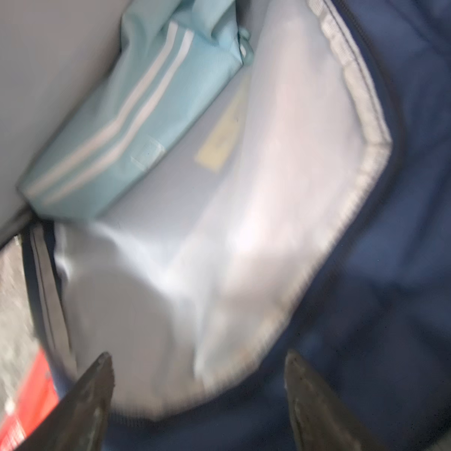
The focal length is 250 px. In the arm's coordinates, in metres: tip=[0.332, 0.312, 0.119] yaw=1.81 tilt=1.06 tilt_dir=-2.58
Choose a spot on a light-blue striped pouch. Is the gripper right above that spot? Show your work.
Light-blue striped pouch: at (136, 117)
Where the gripper would land: (273, 366)
Offset right in the image ≈ -0.049 m
Offset up in the image ≈ 0.153 m
Image right, in the arm's axes = (cos(yaw), sin(yaw)) = (cos(1.81), sin(1.81)) = (-0.237, 0.972)
Image up, in the arm's axes = (-sin(yaw), cos(yaw)) = (-0.972, -0.237)
Move = offset right * image right + offset up * image up = -0.049 * (-0.237, 0.972) + 0.153 * (-0.972, -0.237) = (-0.137, -0.084) m
Target = tip + move = (0.332, 0.312) + (-0.137, -0.084) = (0.195, 0.228) m
Length of the move = sqrt((-0.137)^2 + (-0.084)^2) = 0.161 m
Lined up (within 0.02 m)? 0.161 >= 0.02, so no
